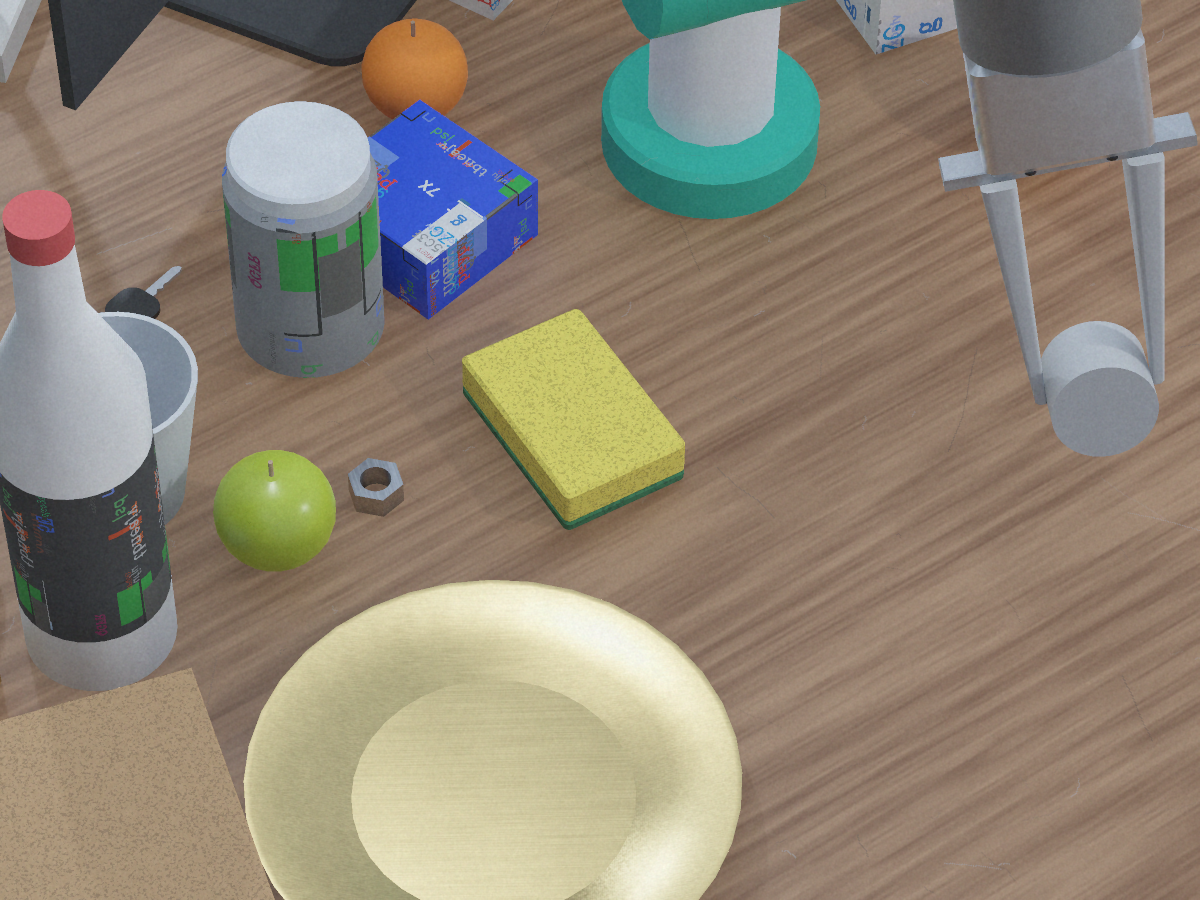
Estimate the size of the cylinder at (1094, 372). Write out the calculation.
Physical size ≈ 5.9 cm
Opposite edges: (1083, 323), (1115, 454)
Size in the image = √((1115 - 1083)² + (454 - 323)²) = 135 px
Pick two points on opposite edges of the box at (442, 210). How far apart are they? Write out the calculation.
Physical size ≈ 10.0 cm
Opposite edges: (379, 129), (490, 271)
Size in the image = √((490 - 379)² + (271 - 129)²) = 180 px
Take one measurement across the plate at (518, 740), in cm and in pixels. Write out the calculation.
Physical size ≈ 23.4 cm
Opposite edges: (251, 740), (736, 740)
Size in the image = 736 - 251 = 485 px
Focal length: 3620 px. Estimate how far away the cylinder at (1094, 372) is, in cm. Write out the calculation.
Distance from the camera = focal length · physical size / size in the image = 3620 · 5.9 / 135 = 158.2 cm
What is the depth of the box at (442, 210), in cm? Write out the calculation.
Distance from the camera = focal length · physical size / size in the image = 3620 · 10.0 / 180 = 201.1 cm
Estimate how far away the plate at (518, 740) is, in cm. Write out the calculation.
Distance from the camera = focal length · physical size / size in the image = 3620 · 23.4 / 485 = 174.7 cm
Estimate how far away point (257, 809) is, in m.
1.72
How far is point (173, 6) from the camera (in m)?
2.10
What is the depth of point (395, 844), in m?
1.73
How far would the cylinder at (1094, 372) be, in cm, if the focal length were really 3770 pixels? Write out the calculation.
Distance from the camera = focal length · physical size / size in the image = 3770 · 5.9 / 135 = 164.8 cm
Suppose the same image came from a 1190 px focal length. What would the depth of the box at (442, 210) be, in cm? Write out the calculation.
Distance from the camera = focal length · physical size / size in the image = 1190 · 10.0 / 180 = 66.1 cm
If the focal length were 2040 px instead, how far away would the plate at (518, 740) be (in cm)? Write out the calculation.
Distance from the camera = focal length · physical size / size in the image = 2040 · 23.4 / 485 = 98.4 cm
